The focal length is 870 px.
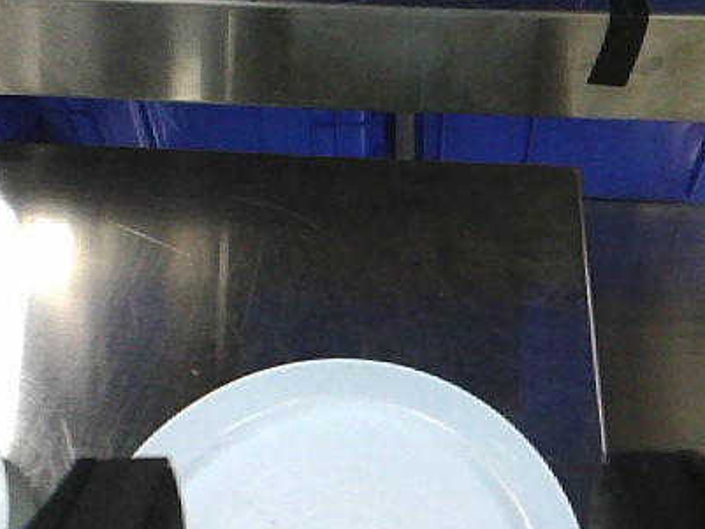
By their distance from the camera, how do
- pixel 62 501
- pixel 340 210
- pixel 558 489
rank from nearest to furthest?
pixel 62 501, pixel 558 489, pixel 340 210

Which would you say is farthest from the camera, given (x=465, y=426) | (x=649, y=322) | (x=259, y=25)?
(x=649, y=322)

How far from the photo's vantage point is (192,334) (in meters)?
0.41

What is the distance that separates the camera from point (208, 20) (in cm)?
42.2

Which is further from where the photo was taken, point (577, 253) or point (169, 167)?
point (169, 167)

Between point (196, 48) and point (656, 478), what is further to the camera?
point (196, 48)

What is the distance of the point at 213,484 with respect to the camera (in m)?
0.35

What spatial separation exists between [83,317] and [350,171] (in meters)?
0.16

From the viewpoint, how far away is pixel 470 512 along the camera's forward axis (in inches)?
13.38

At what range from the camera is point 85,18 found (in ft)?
1.40

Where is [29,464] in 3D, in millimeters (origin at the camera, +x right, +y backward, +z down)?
(-134, -364, 83)

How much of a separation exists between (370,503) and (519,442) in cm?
6.4

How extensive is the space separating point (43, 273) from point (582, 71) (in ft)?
0.93

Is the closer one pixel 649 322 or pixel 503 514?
pixel 503 514

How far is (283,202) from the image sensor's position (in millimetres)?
467

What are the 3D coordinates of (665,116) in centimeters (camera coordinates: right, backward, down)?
(15.6, -43.3, -7.4)

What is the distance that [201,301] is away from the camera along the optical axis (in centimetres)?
42.2

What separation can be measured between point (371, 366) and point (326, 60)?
159 millimetres

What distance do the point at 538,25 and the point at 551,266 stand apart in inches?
4.56

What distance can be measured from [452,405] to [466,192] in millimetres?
149

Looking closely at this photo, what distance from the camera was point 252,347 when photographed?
403 millimetres

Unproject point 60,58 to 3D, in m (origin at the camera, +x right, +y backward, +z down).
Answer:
(-0.147, -0.446, -0.104)

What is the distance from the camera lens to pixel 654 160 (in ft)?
3.33
